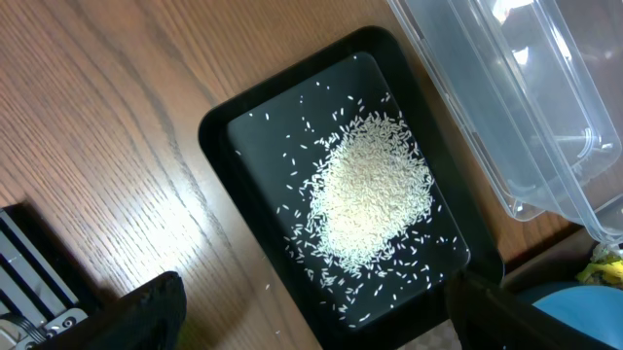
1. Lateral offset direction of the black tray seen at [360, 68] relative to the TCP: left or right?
Right.
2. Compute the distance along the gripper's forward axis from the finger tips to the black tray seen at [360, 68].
24.3 centimetres.
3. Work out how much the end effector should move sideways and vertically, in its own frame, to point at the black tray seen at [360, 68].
Right: 4.4 centimetres, up: 3.2 centimetres.
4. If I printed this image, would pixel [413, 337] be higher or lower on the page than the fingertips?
Lower.
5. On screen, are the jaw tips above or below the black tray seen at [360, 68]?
Below.
